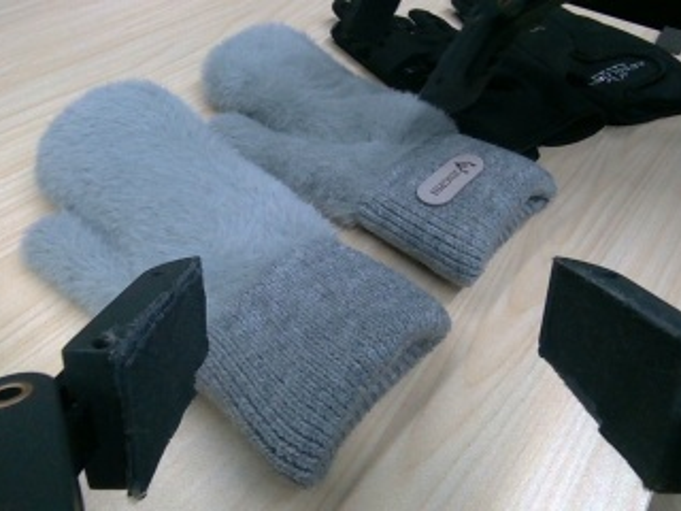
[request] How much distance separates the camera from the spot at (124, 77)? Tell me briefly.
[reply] Along the camera's viewing axis, the spot at (124, 77) is 31.3 centimeters out.
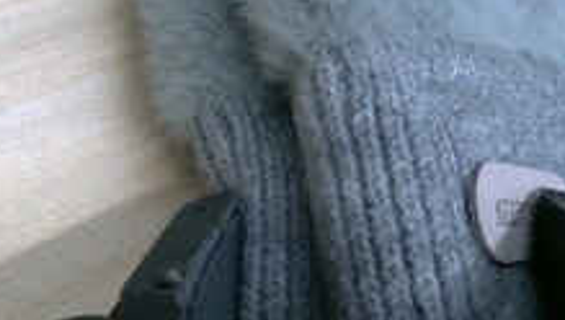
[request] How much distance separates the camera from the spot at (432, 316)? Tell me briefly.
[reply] Along the camera's viewing axis, the spot at (432, 316) is 9.0 centimeters out.
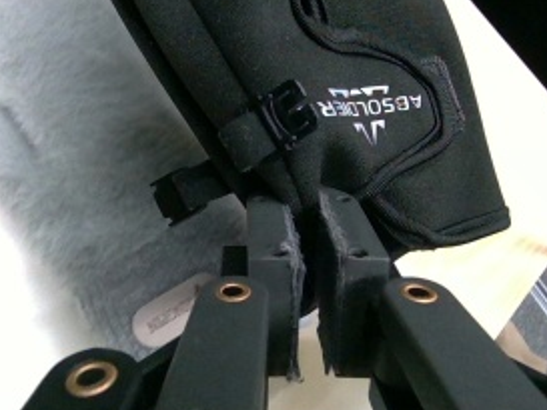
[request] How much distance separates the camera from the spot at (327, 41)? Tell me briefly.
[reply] Along the camera's viewing axis, the spot at (327, 41) is 11.4 centimeters out.
